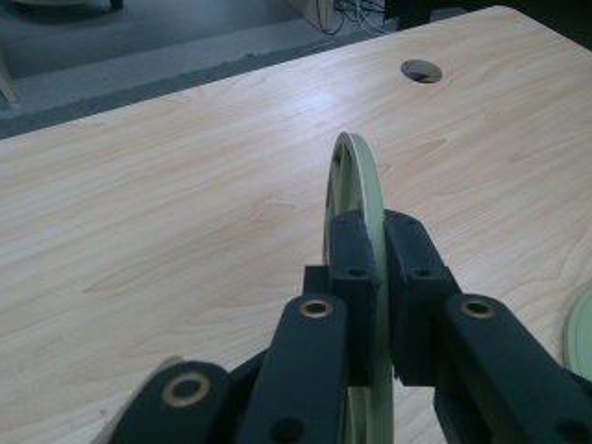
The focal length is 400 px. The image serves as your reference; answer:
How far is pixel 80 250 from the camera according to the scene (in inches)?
11.71

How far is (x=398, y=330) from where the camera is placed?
0.081 m

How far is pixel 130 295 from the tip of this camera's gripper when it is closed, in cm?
21.3

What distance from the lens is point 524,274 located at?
11.35 inches

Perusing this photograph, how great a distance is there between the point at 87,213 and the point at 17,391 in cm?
12.9

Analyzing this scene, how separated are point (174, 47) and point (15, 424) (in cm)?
154.1

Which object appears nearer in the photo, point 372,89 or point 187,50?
point 372,89

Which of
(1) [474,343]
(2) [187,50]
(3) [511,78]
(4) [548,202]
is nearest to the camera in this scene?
(1) [474,343]

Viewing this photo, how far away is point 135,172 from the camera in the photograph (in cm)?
34.6

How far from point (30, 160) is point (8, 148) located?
26 mm

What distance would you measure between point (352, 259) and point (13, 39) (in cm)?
187.6

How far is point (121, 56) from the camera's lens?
1.482m

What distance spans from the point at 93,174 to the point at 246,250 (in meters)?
0.149

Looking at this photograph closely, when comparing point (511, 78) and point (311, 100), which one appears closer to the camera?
point (311, 100)

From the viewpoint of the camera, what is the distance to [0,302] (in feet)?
0.895

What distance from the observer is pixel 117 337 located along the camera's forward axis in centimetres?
25.8

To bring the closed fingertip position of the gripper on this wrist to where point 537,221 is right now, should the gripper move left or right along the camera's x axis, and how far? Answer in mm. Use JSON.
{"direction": "right", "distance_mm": 184}

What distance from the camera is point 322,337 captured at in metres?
0.065

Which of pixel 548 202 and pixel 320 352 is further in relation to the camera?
pixel 548 202

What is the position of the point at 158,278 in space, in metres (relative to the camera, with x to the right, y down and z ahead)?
(-0.094, 0.039, 0.285)

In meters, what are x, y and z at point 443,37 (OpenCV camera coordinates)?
(0.191, -0.239, 0.504)

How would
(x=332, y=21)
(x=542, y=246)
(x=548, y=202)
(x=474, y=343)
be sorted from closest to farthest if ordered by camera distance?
(x=474, y=343)
(x=542, y=246)
(x=548, y=202)
(x=332, y=21)

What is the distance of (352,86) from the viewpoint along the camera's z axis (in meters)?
0.431

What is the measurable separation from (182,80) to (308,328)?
58.21 inches

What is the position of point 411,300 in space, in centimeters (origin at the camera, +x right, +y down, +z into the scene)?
(2.3, 1.5, 7.7)

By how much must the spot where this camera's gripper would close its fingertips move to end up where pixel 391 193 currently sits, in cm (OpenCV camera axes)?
(6.2, -3.2, 22.5)

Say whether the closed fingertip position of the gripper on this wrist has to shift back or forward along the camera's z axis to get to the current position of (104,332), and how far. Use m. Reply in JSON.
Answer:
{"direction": "forward", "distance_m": 0.148}
